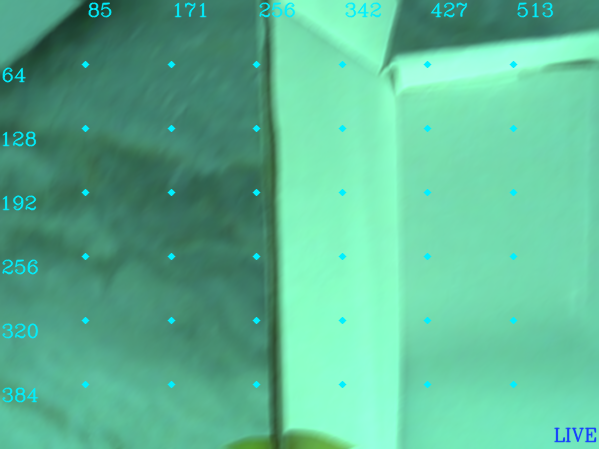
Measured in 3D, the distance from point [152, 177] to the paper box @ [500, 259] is 0.148m.
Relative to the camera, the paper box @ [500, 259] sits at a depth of 0.251m.
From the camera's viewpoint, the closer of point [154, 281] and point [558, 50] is point [558, 50].
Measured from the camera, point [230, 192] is 0.273m away.
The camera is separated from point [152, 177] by 0.280m.
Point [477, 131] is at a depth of 0.248m.
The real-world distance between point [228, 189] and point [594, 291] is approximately 0.149m.
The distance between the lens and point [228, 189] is 0.273m.
